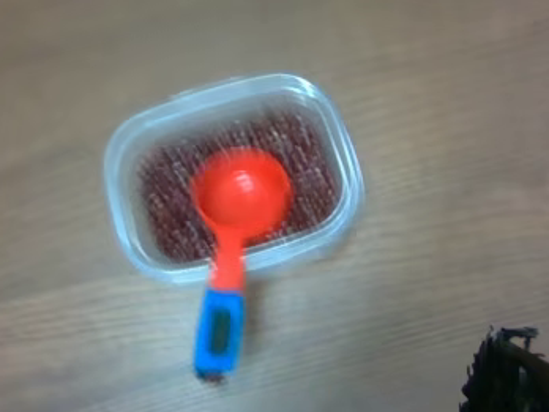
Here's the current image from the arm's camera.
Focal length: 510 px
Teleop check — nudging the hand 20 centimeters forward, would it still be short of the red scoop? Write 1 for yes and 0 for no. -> 1
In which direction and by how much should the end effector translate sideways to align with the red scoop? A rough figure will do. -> right: 1 centimeter
